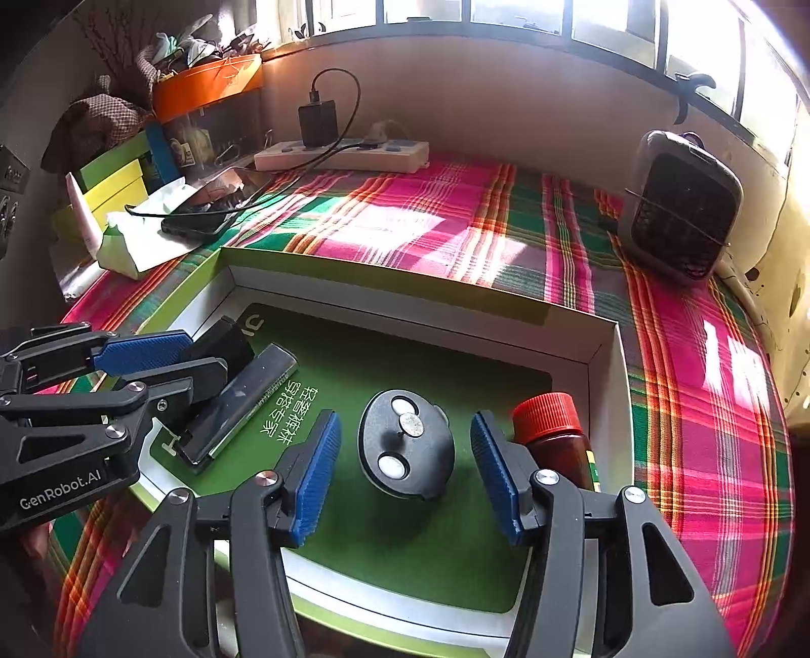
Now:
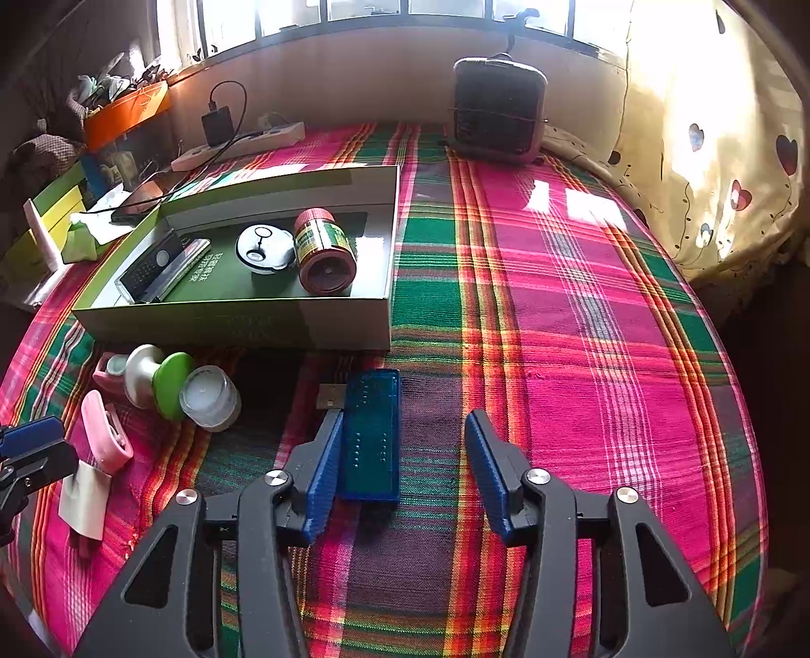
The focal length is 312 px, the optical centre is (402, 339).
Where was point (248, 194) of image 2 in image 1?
[367, 283]
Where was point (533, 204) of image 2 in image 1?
[709, 374]
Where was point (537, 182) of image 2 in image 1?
[707, 327]
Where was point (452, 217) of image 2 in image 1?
[645, 402]
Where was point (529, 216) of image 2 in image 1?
[707, 401]
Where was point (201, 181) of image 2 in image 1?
[289, 196]
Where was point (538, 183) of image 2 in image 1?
[708, 329]
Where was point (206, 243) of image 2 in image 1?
[292, 362]
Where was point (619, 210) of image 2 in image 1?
[765, 376]
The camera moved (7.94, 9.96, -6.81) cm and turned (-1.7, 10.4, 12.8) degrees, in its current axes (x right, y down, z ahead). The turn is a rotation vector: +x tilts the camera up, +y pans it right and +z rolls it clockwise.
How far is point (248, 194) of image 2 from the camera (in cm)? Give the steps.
Same point in image 1: (367, 283)
Lens distortion: too large to triangulate
Depth ~ 22.4 cm
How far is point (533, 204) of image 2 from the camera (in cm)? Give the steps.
Same point in image 1: (709, 374)
Lens distortion: too large to triangulate
Depth ~ 25.5 cm
